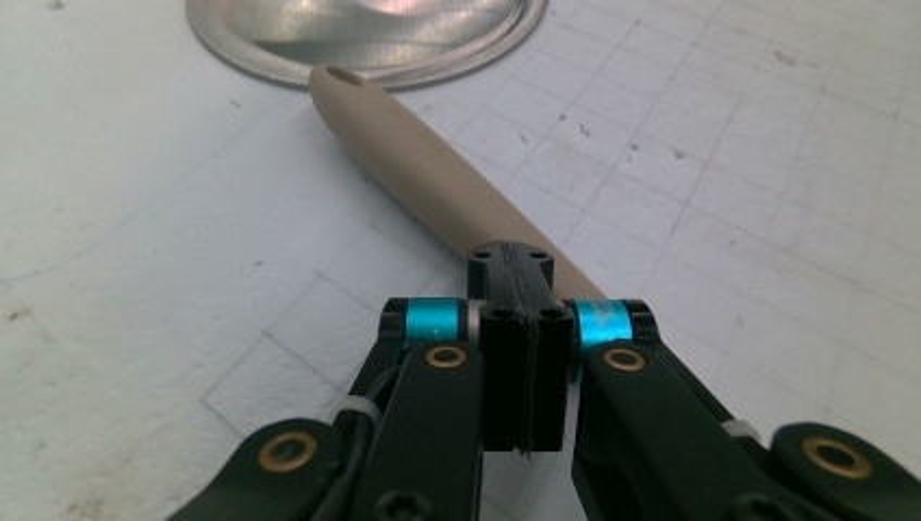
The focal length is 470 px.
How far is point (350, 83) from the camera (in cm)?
13.9
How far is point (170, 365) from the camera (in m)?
0.110
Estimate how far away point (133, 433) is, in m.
0.102
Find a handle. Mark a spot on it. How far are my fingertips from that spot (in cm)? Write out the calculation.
Where the fingertips would meet: at (500, 291), depth ≈ 11.4 cm
Handle: at (424, 150), depth ≈ 12.0 cm
Ahead = object depth - fingertip depth = 12.0 - 11.4 = 0.6 cm
Right of the fingertips ≈ -1.9 cm
Down from the fingertips ≈ -3.5 cm
Total distance = sqrt(ahead^2 + right^2 + down^2) = sqrt(0.6^2 + (-1.9)^2 + (-3.5)^2) = 4.0 cm
